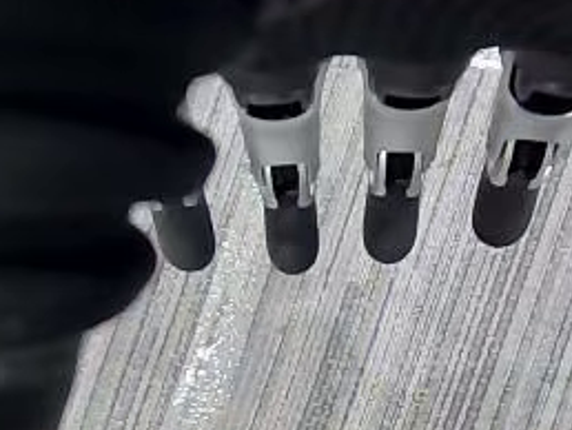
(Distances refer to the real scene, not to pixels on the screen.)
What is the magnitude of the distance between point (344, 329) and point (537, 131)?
0.435m

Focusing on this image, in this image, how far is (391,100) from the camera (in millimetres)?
139

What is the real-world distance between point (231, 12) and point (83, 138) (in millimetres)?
18

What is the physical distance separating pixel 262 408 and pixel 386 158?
43.9 cm

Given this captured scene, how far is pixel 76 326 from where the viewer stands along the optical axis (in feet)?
0.202

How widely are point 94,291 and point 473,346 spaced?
52.4 centimetres

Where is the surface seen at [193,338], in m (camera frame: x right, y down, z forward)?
(-0.082, 0.109, 0.595)

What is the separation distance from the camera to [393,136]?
15.4 cm

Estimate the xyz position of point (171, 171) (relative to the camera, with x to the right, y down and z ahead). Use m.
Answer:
(-0.011, -0.004, 0.065)

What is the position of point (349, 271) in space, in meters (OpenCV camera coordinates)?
(0.055, 0.049, 0.580)

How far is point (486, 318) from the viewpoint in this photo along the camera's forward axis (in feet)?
1.804

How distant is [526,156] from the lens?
157 mm

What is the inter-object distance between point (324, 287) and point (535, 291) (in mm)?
171

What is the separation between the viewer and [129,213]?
64mm

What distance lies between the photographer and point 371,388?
0.549m

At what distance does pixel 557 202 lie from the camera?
0.563 metres

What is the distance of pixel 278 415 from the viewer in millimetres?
559
